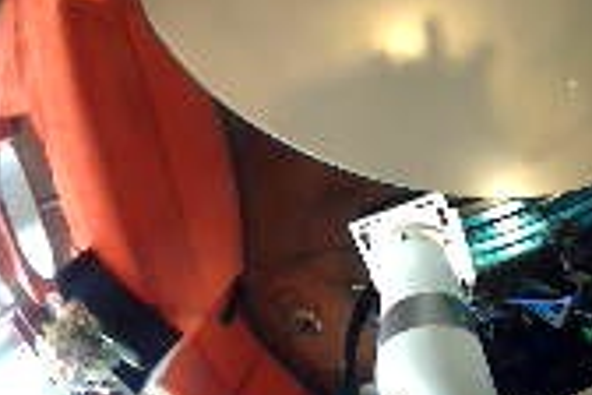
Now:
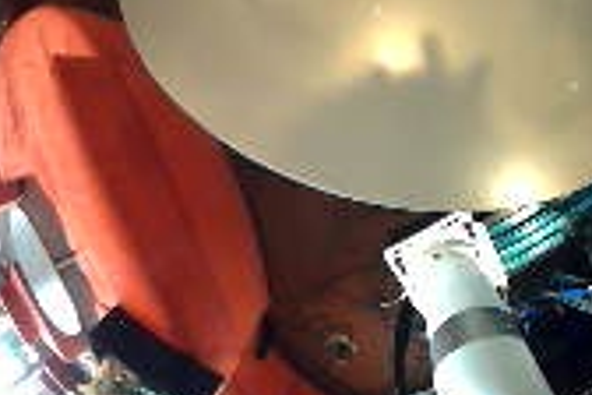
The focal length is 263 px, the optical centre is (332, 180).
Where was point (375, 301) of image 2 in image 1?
[347, 282]
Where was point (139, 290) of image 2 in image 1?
[112, 236]
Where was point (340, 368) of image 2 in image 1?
[302, 344]
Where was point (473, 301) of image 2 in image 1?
[431, 286]
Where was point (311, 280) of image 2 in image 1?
[287, 253]
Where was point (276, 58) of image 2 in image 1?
[275, 15]
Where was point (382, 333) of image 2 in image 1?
[348, 315]
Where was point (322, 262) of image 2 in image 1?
[299, 237]
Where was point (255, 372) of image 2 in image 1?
[218, 336]
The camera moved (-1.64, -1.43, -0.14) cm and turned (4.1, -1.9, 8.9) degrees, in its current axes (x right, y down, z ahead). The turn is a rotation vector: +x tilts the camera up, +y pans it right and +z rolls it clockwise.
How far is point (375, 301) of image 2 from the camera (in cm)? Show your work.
Same point in image 1: (347, 282)
Lens distortion: too large to triangulate
Estimated depth ≈ 116.3 cm
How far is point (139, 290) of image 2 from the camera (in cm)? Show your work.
Same point in image 1: (112, 236)
Lens distortion: too large to triangulate
Estimated depth ≈ 54.8 cm
